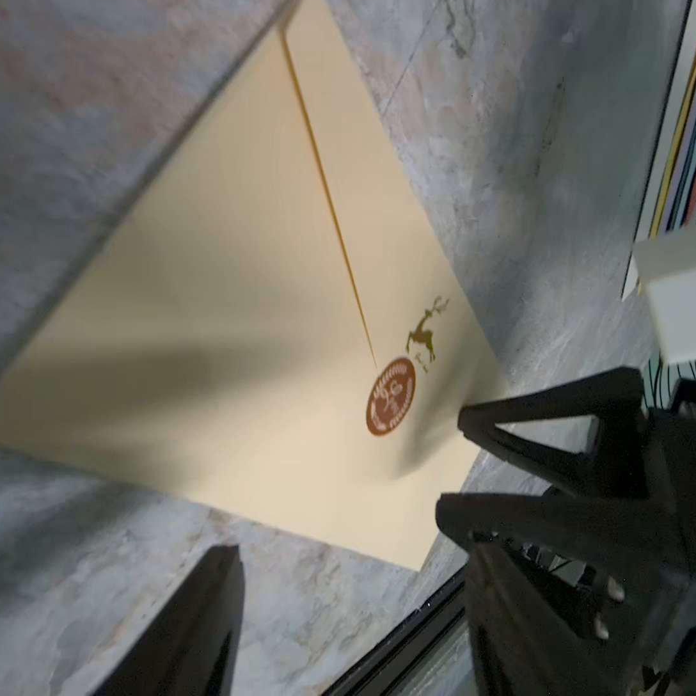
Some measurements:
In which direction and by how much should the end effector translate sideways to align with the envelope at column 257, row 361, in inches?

Roughly 1.0 in to the left for the envelope at column 257, row 361.

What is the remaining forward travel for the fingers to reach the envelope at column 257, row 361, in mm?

Something like 37 mm.

